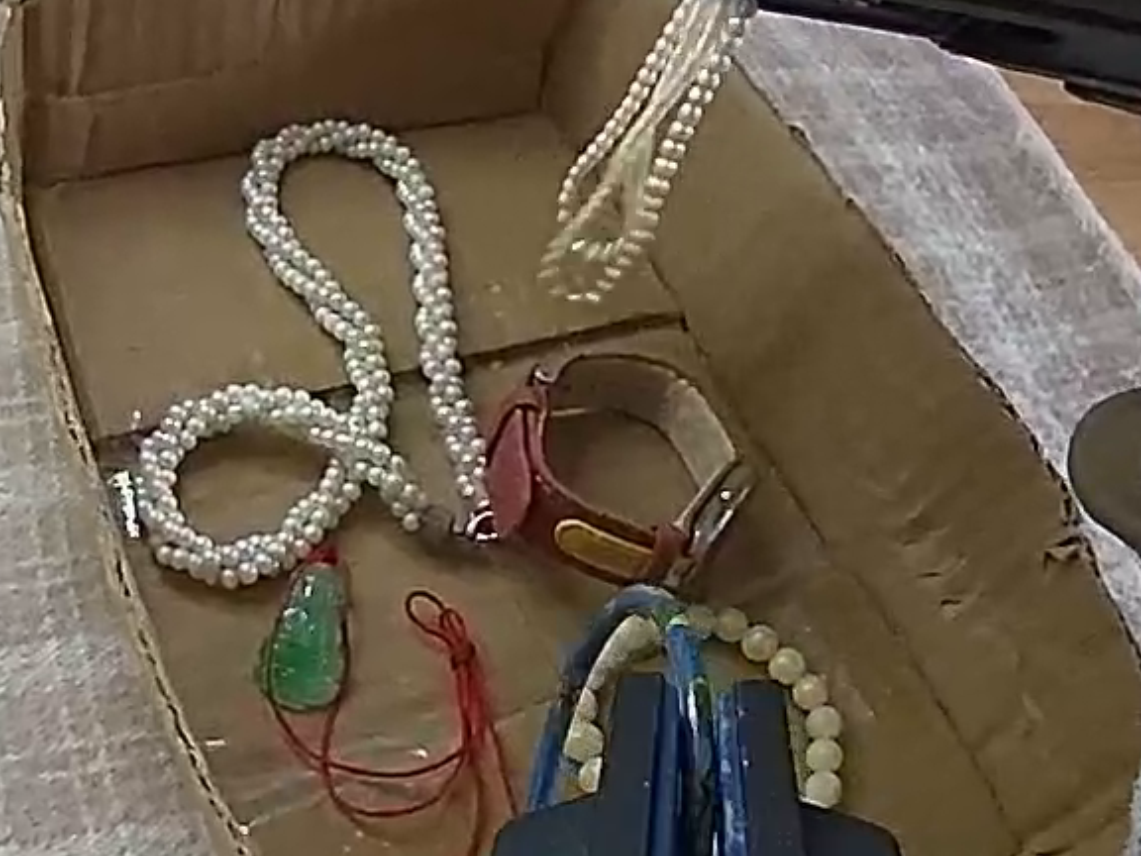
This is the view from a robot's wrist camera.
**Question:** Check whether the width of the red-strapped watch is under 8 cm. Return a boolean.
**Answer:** True

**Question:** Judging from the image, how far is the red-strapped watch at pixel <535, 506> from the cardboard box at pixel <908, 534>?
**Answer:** The real-world distance between the red-strapped watch at pixel <535, 506> and the cardboard box at pixel <908, 534> is approximately 8.8 cm.

